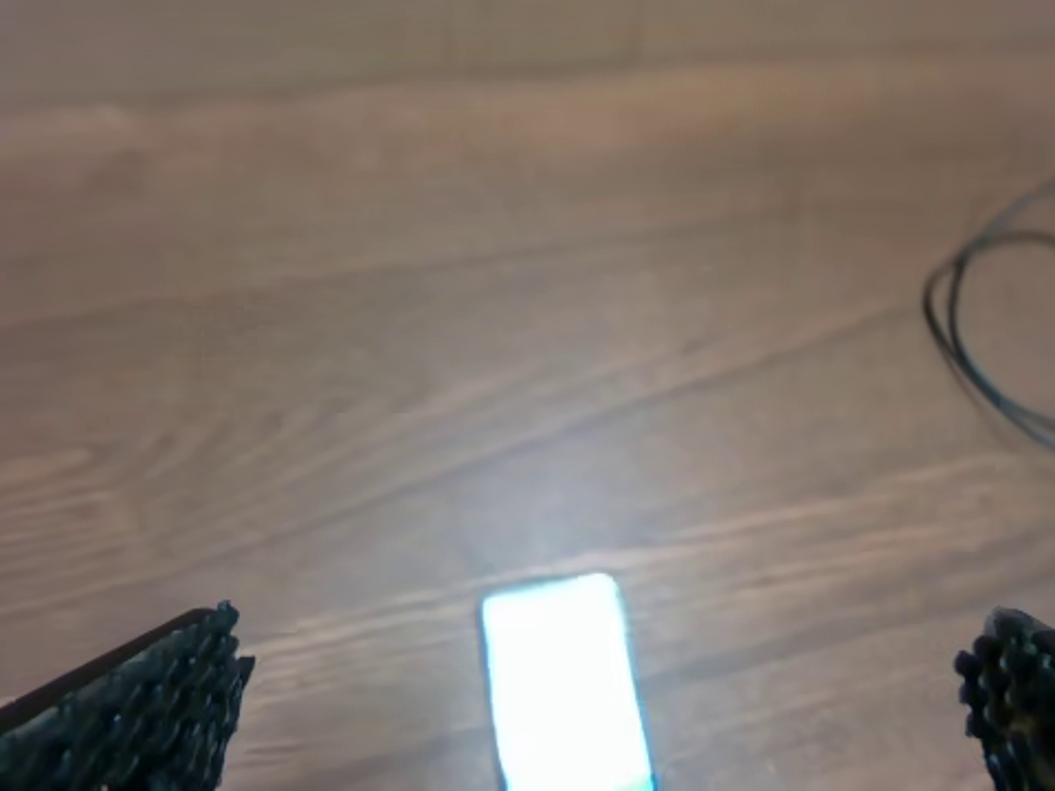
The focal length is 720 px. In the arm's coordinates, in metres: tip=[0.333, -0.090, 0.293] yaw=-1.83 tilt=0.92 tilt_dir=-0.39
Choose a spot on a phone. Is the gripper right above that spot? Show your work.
Phone: pixel (565, 710)
Going straight down, the gripper lands at: (475, 715)
Error right in the picture ≈ 0.046 m
Error up in the picture ≈ 0.002 m
Picture right, in the arm's axes = (cos(yaw), sin(yaw)) = (cos(-1.83), sin(-1.83)) = (-0.256, -0.967)
Picture up, in the arm's axes = (-sin(yaw), cos(yaw)) = (0.967, -0.256)
Move = error right · picture right + error up · picture up = 0.046 · (-0.256, -0.967) + 0.002 · (0.967, -0.256) = (-0.010, -0.045) m
Goal = tip + move = (0.333, -0.090) + (-0.010, -0.045) = (0.323, -0.135) m
Distance to move = √((-0.010)² + (-0.045)²) = 0.046 m
Lined up (within 0.02 m)? 0.046 ≥ 0.02, so no
